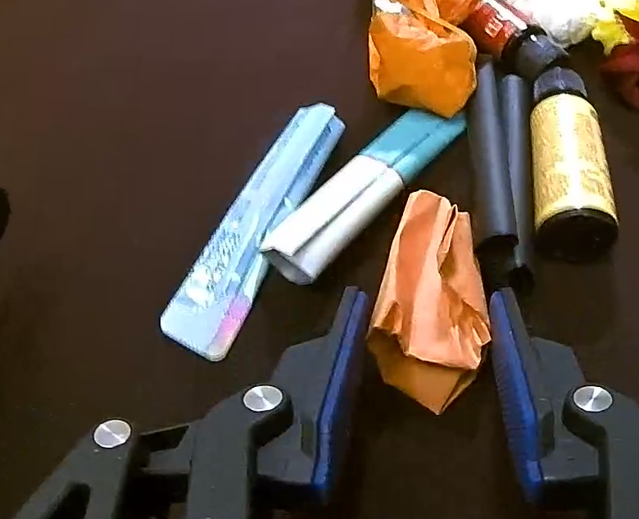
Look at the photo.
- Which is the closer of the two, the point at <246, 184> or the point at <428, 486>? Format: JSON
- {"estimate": "point at <428, 486>"}
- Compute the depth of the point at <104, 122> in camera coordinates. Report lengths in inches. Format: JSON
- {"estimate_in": 8.5}
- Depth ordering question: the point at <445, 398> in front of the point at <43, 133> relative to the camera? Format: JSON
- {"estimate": true}
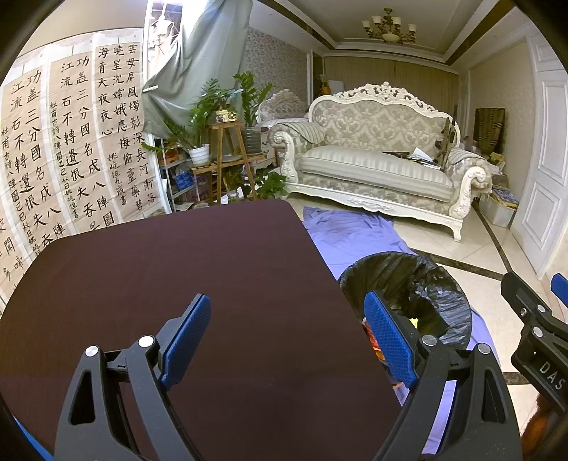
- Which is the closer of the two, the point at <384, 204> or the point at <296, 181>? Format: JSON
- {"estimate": "point at <384, 204>"}
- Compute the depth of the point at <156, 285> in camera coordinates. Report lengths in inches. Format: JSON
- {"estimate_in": 10.6}
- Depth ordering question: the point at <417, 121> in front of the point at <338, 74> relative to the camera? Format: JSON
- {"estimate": true}
